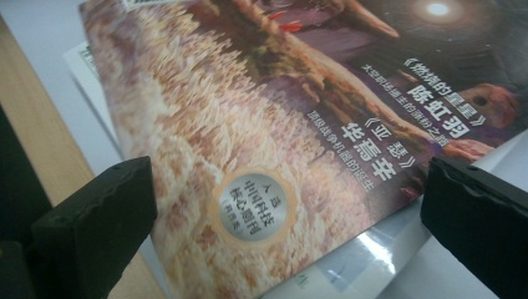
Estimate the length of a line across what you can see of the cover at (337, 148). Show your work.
Physical span ≈ 15.5 cm
Edge pixels: (122, 148), (492, 148)
Span in the image = 492 − 122 = 370 px
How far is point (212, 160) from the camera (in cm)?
11.7
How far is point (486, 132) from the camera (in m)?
0.111
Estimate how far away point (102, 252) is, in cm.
6.2
